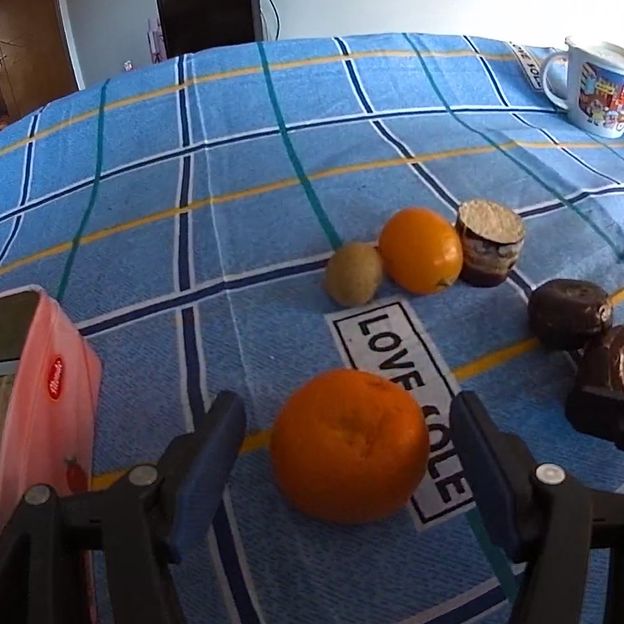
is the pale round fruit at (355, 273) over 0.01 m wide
yes
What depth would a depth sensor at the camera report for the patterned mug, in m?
The patterned mug lies at roughly 0.270 m from the camera.
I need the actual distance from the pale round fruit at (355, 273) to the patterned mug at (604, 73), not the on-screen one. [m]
The distance separating the pale round fruit at (355, 273) and the patterned mug at (604, 73) is roughly 0.349 m.
